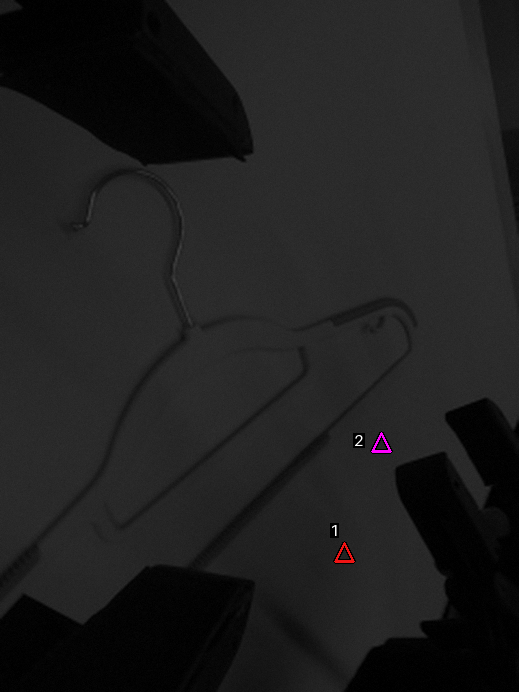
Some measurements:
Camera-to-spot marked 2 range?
About 37.9 centimeters
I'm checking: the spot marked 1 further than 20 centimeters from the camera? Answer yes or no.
Yes
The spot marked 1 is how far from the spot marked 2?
About 8.7 centimeters
